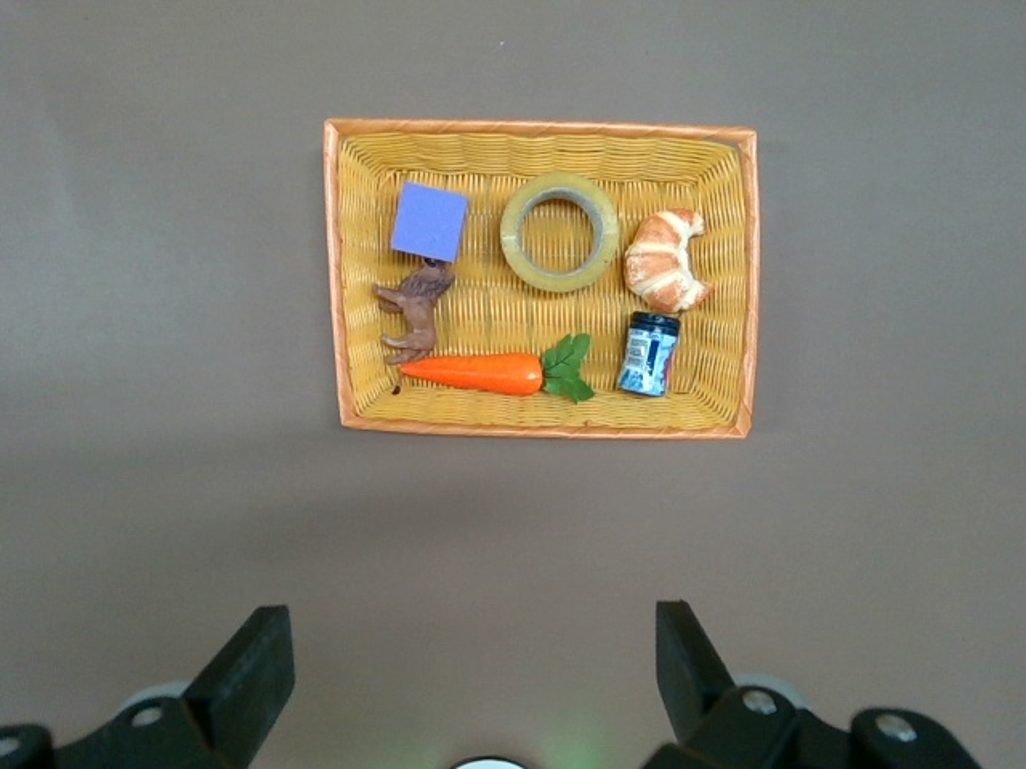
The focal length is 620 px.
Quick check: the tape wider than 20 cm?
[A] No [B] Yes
A
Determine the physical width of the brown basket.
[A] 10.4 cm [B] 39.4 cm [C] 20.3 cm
B
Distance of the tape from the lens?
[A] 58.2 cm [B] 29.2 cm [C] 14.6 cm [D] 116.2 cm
A
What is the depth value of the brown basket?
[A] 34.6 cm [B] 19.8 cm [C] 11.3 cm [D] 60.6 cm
D
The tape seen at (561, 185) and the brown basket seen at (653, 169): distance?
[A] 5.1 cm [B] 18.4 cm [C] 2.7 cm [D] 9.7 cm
D
